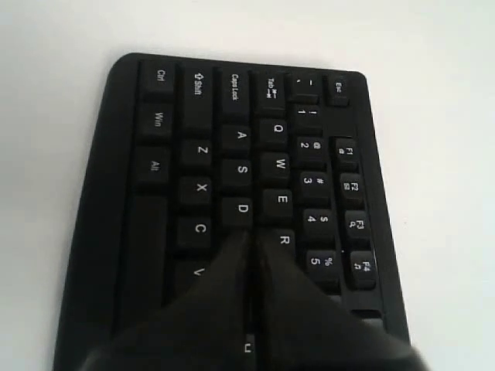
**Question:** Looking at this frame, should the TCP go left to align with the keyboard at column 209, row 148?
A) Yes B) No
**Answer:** A

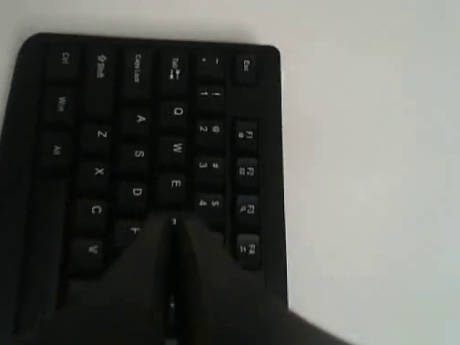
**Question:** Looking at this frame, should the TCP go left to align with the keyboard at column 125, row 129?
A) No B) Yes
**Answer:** B

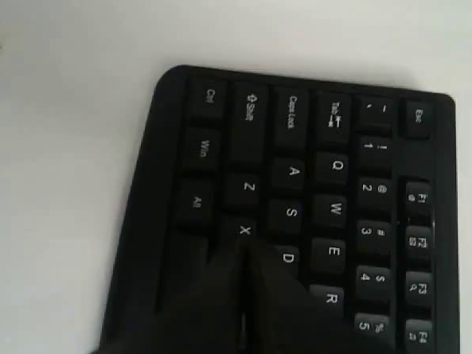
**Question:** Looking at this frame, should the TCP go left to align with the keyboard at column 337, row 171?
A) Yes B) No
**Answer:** B

